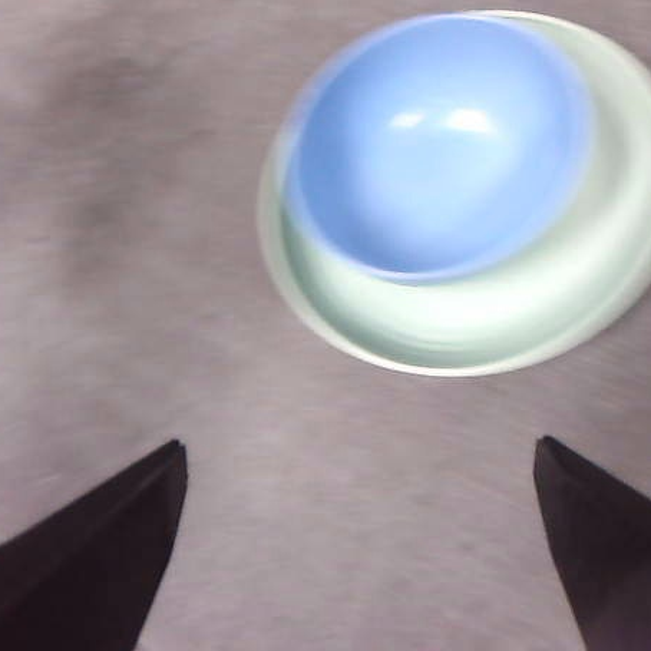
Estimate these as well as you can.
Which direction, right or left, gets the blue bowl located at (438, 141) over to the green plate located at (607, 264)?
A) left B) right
B) right
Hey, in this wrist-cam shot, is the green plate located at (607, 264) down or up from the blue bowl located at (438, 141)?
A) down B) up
A) down
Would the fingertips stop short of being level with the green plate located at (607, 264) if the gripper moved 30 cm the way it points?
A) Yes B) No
B) No
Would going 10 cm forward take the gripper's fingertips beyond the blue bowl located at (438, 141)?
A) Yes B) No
B) No
